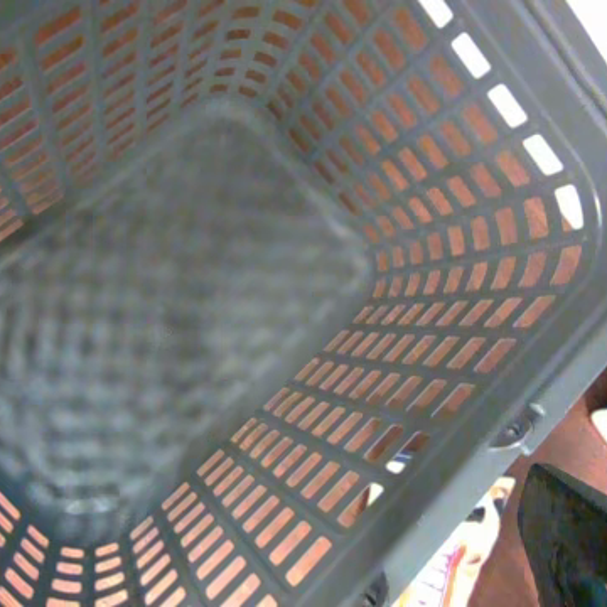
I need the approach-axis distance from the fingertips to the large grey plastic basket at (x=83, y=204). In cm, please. 35.8 cm
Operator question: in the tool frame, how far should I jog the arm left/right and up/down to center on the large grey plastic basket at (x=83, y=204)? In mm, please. left by 139 mm / down by 49 mm
